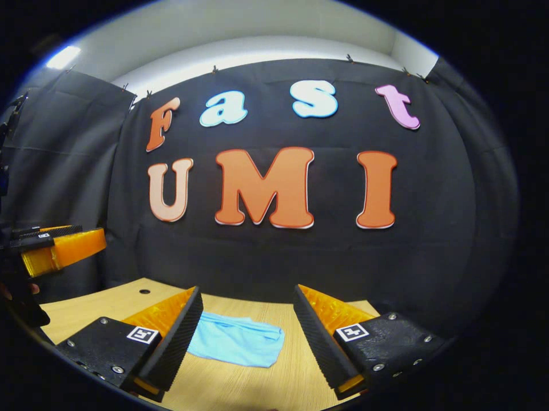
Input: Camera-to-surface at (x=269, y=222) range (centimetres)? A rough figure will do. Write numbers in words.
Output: sixty-one centimetres
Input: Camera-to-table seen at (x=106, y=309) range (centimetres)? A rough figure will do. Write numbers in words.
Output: thirty centimetres
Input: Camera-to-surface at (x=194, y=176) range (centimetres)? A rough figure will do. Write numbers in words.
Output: sixty-five centimetres
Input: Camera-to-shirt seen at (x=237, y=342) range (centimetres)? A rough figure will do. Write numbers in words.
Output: thirty-four centimetres
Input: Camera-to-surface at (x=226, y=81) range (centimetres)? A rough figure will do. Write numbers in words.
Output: sixty-seven centimetres
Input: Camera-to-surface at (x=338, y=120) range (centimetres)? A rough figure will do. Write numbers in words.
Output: fifty-nine centimetres
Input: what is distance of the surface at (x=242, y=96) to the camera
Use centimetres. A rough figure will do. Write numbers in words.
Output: sixty-five centimetres
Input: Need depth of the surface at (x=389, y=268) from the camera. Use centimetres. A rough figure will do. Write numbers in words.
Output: fifty-seven centimetres
